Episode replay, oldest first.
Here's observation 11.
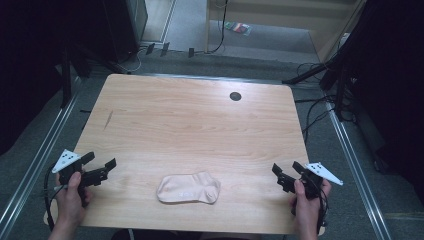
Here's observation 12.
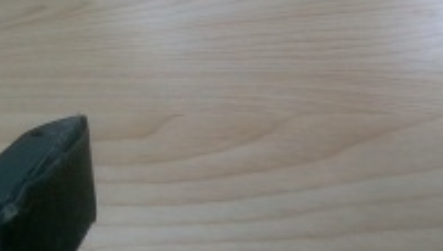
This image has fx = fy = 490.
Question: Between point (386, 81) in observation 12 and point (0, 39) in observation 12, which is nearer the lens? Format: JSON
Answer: {"result": "point (386, 81) in observation 12"}

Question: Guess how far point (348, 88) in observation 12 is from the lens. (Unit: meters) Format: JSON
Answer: {"result_m": 0.198}

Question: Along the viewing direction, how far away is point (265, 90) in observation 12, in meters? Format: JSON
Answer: {"result_m": 0.211}

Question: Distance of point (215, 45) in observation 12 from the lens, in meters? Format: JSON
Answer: {"result_m": 0.243}

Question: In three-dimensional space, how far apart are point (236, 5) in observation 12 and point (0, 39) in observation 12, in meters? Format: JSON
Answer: {"result_m": 0.159}

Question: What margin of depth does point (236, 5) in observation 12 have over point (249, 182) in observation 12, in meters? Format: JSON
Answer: {"result_m": 0.081}

